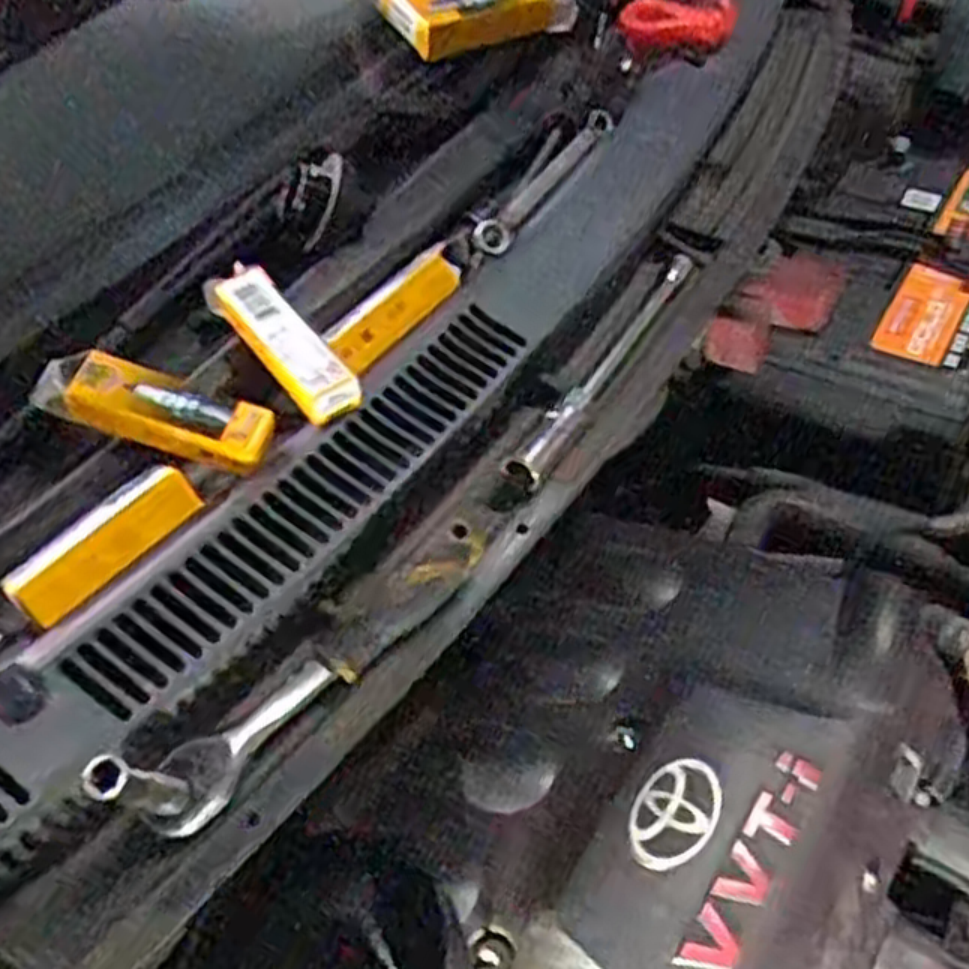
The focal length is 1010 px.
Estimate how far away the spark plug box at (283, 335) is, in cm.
48.4
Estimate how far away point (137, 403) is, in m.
0.447
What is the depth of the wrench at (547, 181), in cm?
60.8
